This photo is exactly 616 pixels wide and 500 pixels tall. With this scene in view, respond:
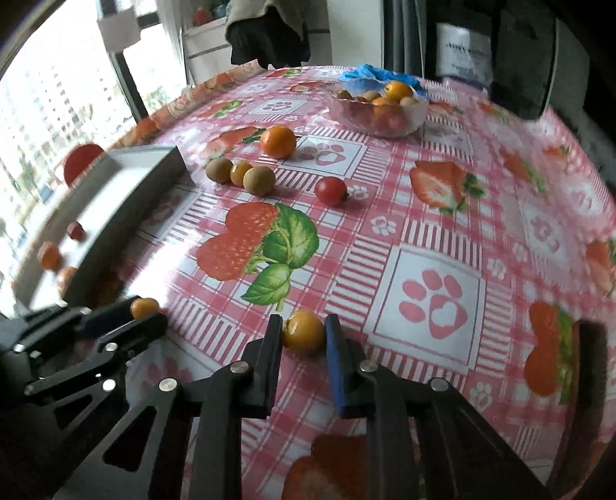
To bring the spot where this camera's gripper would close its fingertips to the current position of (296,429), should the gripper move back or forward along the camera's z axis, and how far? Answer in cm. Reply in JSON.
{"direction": "back", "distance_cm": 2.9}

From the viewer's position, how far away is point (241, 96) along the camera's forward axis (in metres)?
0.379

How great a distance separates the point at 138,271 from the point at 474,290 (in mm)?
257

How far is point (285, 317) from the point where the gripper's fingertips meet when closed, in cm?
1.3

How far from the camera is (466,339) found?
11.1cm

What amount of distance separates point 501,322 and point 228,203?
0.231 meters

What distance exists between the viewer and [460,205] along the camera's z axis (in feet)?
0.542

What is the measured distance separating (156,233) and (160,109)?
1.132ft

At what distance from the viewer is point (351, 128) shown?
9.20 inches

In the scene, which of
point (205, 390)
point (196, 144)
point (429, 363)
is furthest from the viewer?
point (196, 144)

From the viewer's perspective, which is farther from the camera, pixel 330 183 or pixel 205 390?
pixel 330 183

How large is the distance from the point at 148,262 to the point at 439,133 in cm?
35.3

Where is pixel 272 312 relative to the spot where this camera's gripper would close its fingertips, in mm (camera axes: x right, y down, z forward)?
(-19, -8, 8)

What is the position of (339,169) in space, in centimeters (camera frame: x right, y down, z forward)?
(3.4, -8.6, 20.3)

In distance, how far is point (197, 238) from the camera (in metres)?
0.177

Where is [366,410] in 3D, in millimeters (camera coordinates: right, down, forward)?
(21, 49, 66)

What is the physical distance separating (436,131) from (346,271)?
0.798ft

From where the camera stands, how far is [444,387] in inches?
2.52

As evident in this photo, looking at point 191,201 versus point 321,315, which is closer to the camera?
point 321,315

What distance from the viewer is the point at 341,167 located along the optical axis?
20.3 cm

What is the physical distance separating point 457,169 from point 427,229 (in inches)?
4.11

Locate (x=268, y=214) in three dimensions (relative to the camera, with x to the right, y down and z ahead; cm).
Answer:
(-2.6, -3.9, 18.2)

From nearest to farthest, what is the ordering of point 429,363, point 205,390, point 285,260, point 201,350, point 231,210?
point 205,390 < point 429,363 < point 201,350 < point 285,260 < point 231,210

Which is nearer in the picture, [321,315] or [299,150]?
[321,315]

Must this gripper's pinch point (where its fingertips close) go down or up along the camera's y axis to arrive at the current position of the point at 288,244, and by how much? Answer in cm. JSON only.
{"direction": "up", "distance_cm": 5.0}

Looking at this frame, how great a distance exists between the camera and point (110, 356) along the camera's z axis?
83 millimetres

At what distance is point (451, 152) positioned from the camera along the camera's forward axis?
206mm
